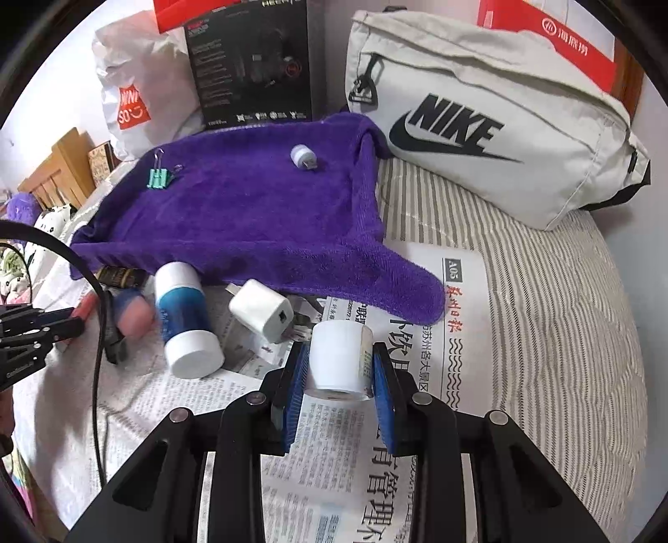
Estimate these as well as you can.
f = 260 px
<question>Moving the center of a region of interest from the clip over to the white charger, is the horizontal move to the left or right?</question>
<answer>right</answer>
<question>A hand reaching in from which edge of the photo is more likely to knock the clip, left or right?</question>
<answer>left</answer>
<question>If a scanner read this picture from top to bottom, which of the white charger or the clip would get scanned first?</question>
<answer>the clip</answer>
